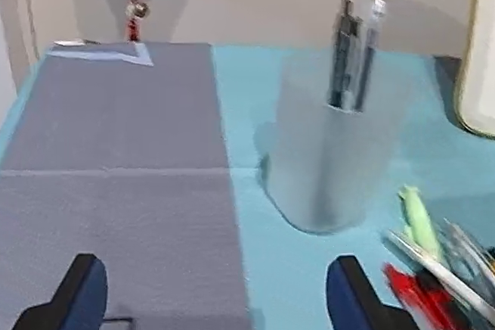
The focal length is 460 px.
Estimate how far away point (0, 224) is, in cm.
26.6
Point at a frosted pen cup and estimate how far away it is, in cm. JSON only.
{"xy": [331, 156], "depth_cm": 24.2}
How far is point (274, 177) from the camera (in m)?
0.289
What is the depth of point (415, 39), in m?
0.693
